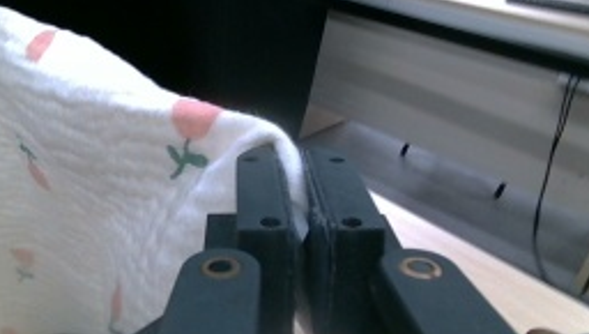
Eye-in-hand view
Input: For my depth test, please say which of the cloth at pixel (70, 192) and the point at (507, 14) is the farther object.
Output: Farther: the point at (507, 14)
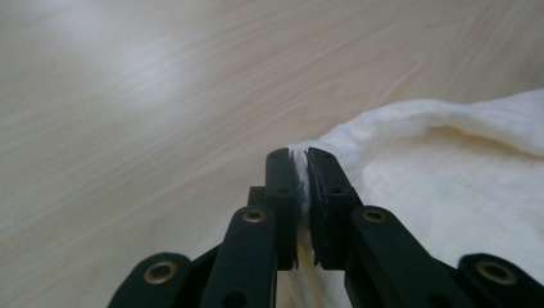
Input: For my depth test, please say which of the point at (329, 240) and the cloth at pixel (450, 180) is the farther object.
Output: Farther: the cloth at pixel (450, 180)
